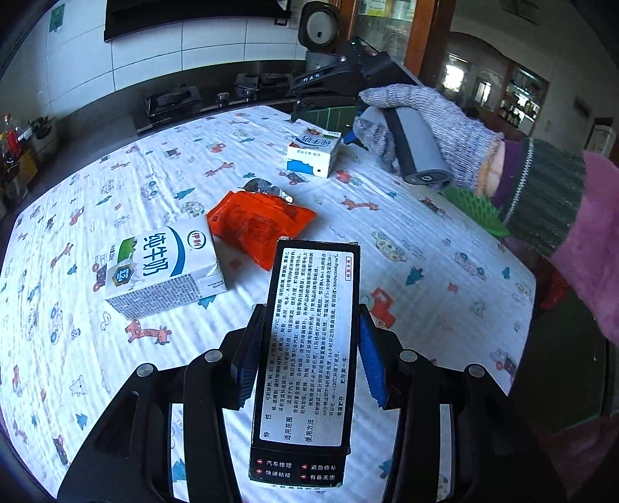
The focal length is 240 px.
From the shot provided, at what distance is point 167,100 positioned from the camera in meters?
0.598

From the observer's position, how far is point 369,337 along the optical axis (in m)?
0.088

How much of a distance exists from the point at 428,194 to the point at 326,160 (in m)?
0.178

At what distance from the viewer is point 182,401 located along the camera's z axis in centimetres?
6.0

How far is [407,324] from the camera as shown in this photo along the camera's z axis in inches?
7.84

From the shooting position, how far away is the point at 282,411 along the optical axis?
79mm

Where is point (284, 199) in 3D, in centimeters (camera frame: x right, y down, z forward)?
(-2.9, -5.5, 25.4)

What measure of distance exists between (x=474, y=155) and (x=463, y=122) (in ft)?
0.100

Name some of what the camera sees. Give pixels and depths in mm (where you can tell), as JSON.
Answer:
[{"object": "crumpled orange snack wrapper", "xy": [258, 226], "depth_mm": 234}, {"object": "white cartoon-print cloth", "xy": [348, 236]}]

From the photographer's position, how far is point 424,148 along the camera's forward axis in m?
0.162

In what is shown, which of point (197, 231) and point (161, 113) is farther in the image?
point (161, 113)

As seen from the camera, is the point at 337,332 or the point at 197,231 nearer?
the point at 337,332

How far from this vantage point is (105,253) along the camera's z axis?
8.18 inches

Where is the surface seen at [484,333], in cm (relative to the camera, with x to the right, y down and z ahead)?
(18.5, 8.9, 19.5)

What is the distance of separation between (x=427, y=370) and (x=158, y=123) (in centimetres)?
79.1

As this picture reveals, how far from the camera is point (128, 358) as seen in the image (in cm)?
14.3

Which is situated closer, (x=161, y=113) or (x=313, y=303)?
(x=313, y=303)

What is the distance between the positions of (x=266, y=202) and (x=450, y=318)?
0.750 ft
